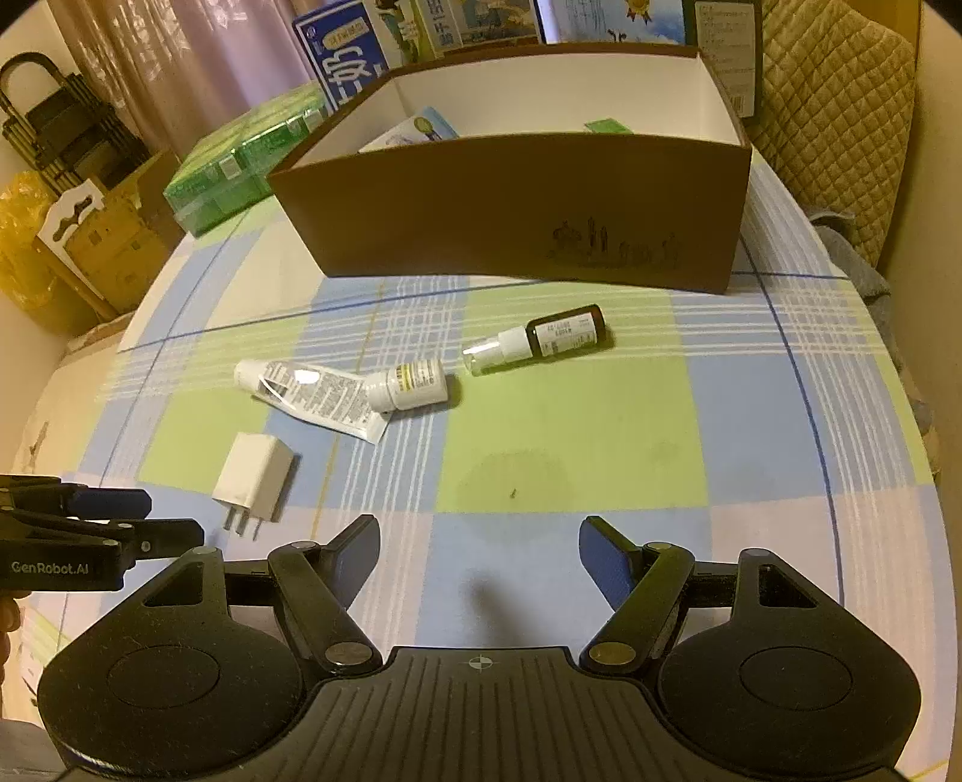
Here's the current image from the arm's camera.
Comparing the brown box located at (x=533, y=193) with the white tube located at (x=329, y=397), is it an error to call the brown box located at (x=533, y=193) the smaller one?
[a] yes
[b] no
[a] yes

Dragging the white tube to the right in the image: toward the centre or away from the centre?
[a] toward the centre
[b] away from the centre
[a] toward the centre

Comparing the small white bottle located at (x=415, y=384) with the brown box located at (x=533, y=193), is it an error to call the small white bottle located at (x=415, y=384) the smaller one?
[a] yes
[b] no
[b] no

